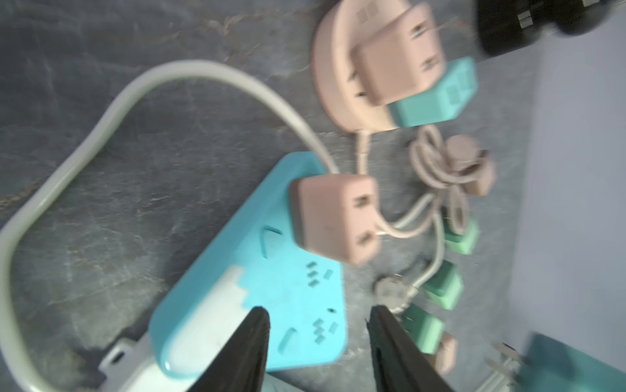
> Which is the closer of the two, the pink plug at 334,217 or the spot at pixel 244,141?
pink plug at 334,217
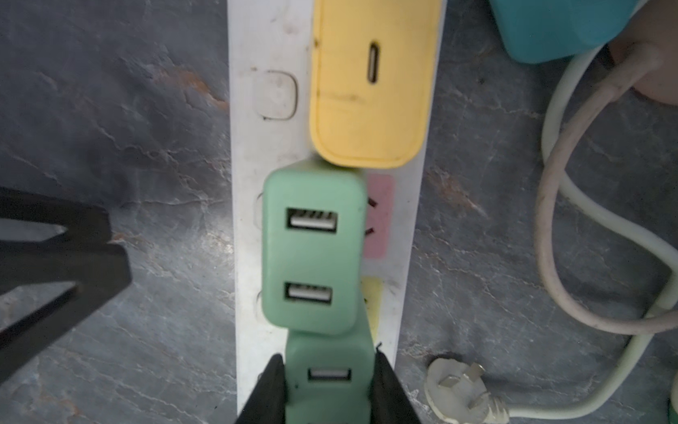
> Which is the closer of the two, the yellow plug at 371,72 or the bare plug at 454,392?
yellow plug
